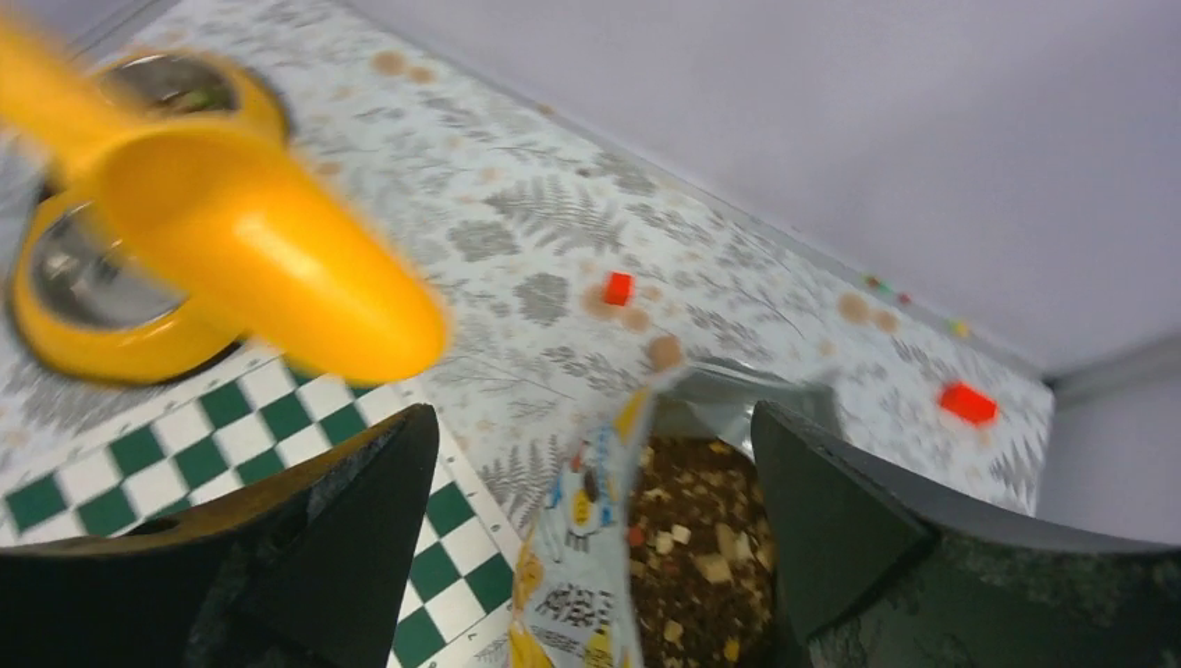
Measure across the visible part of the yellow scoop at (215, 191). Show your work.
True size ≈ 5.4 cm
Opposite edges: (156, 273), (258, 135)
Size in pixels = √((258 - 156)² + (273 - 135)²) = 172 px
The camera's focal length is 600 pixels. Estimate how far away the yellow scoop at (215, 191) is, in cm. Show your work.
Depth = focal length · true size / size in pixels = 600 · 5.4 / 172 = 18.8 cm
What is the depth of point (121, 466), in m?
0.495
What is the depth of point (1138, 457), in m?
0.585
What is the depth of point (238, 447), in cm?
51.7
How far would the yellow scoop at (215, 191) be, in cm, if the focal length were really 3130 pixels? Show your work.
Depth = focal length · true size / size in pixels = 3130 · 5.4 / 172 = 98.3 cm
